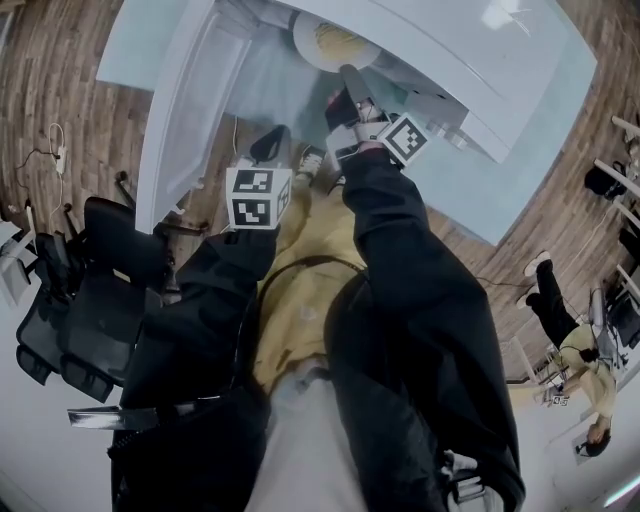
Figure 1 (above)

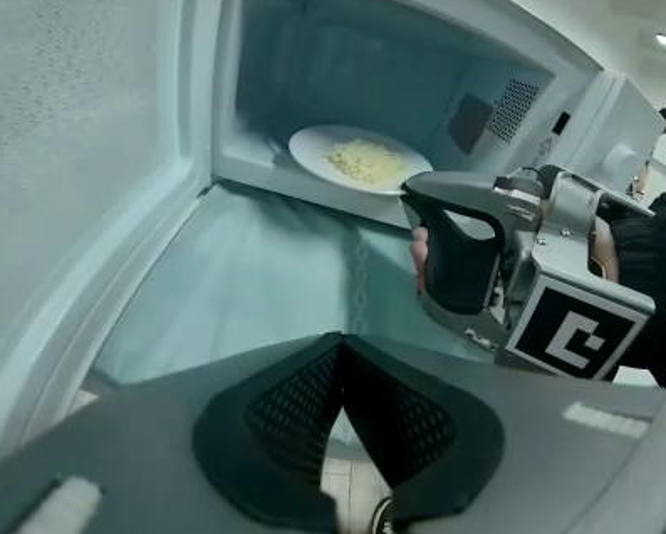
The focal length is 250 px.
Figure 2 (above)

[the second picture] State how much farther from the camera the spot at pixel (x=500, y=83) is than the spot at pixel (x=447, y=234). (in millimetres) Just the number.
34
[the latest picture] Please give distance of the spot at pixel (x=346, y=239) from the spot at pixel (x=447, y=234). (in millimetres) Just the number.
113
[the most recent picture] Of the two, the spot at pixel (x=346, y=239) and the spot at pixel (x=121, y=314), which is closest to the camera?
spot at pixel (x=121, y=314)
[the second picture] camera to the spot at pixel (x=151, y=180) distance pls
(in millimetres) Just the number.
163
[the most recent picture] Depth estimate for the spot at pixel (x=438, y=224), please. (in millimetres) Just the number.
185
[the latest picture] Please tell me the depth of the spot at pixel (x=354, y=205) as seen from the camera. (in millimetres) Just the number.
264
